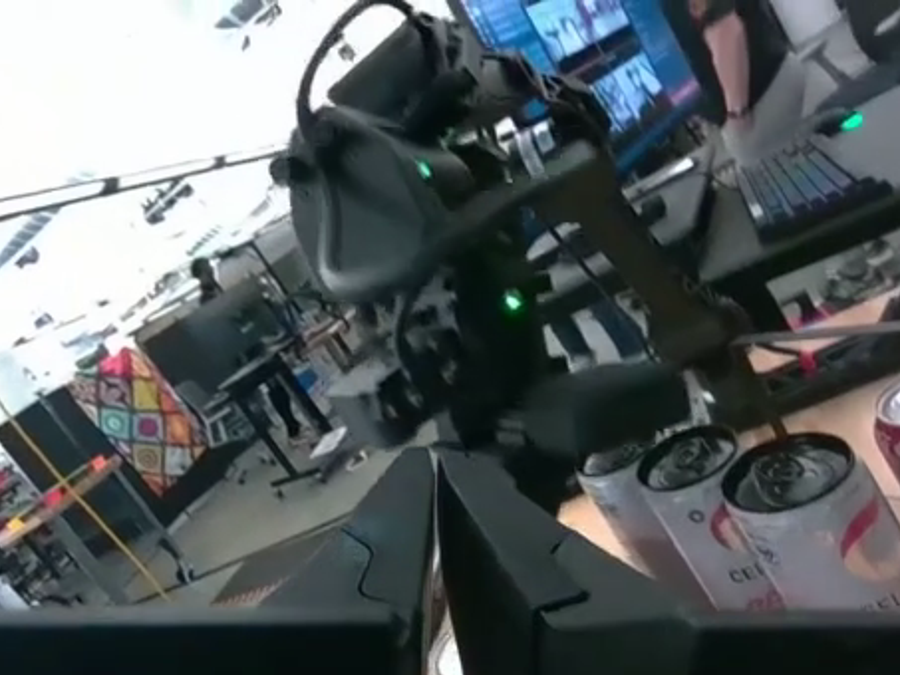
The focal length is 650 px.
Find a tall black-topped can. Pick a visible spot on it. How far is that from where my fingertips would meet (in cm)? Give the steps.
Where the fingertips would meet: pixel (434, 476), depth ≈ 11.0 cm
Tall black-topped can: pixel (813, 517), depth ≈ 25.9 cm
Ahead = object depth - fingertip depth = 25.9 - 11.0 = 14.9 cm
Right of the fingertips ≈ 16.8 cm
Down from the fingertips ≈ 4.3 cm
Straight-line distance = √(ahead² + right² + down²) = √(14.9² + 16.8² + 4.3²) = 22.9 cm
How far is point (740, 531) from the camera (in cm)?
28.6
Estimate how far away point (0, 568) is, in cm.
298.2
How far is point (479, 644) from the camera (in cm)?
7.8
